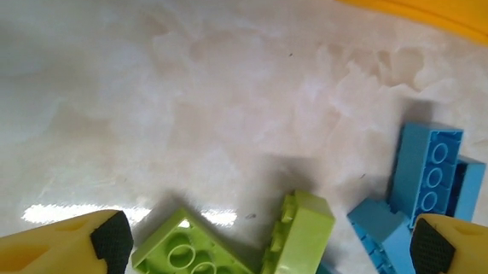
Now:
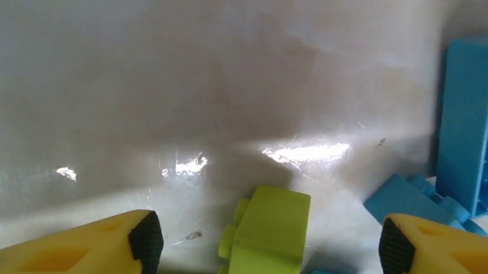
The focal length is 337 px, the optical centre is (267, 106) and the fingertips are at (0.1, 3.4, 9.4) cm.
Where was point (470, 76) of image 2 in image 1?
[415, 143]
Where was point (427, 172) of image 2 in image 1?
[385, 200]
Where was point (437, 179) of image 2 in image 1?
[390, 205]
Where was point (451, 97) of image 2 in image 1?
[404, 154]
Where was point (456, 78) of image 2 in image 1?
[408, 143]
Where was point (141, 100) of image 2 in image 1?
[251, 123]
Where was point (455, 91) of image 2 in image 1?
[406, 151]
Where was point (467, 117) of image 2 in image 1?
[412, 166]
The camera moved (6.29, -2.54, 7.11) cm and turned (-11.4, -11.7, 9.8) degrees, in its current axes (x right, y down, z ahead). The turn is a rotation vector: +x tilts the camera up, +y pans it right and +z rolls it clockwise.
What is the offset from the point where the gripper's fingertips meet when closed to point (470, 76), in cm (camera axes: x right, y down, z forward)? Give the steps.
Match in image 1: (415, 143)
Lens distortion: small
With the camera's turn undone = (415, 143) rotated by (11.4, 11.7, -9.8) degrees = (506, 41)
Disparity in x = 506 - 470 = 36 px
Pixels from centre = 506 - 267 = 239 px
Depth = (focal length · move right - pixels from centre · move ahead) / disparity = (337 · 6.29 - 239 · 7.11) / 36 = (2119.73 - 1699.29) / 36 = 420.44 / 36 = 11.7 cm
Right of the camera = (x - centre x) · depth / focal length = (470 - 267) · 11.7 / 337 = 7.0 cm
Down from the camera = (y - centre y) · depth / focal length = (76 - 106) · 11.7 / 337 = -1.0 cm
From the fingertips = (right, down, depth) - fingertips = (7.0, -1.0, 11.7) - (0.1, 3.4, 9.4) = (6.9, -4.4, 2.3) cm
Between the fingers? no
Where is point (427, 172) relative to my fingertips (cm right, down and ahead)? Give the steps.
Match in image 1: (385, 200)
Lens distortion: small
With the camera's turn undone = (385, 200) rotated by (11.4, 11.7, -9.8) degrees = (474, 108)
Disparity in y = 108 - 172 = -64 px
Pixels from centre = 108 - 106 = 2 px
Depth = (focal length · move down - pixels from centre · move ahead) / disparity = (337 · (-2.54) - 2 · 7.11) / (-64) = (-855.98 - 14.22) / (-64) = -870.2 / (-64) = 13.6 cm
Right of the camera = (x - centre x) · depth / focal length = (427 - 267) · 13.6 / 337 = 6.5 cm
Down from the camera = (y - centre y) · depth / focal length = (172 - 106) · 13.6 / 337 = 2.7 cm
From the fingertips = (right, down, depth) - fingertips = (6.5, 2.7, 13.6) - (0.1, 3.4, 9.4) = (6.4, -0.7, 4.2) cm
Between the fingers? no
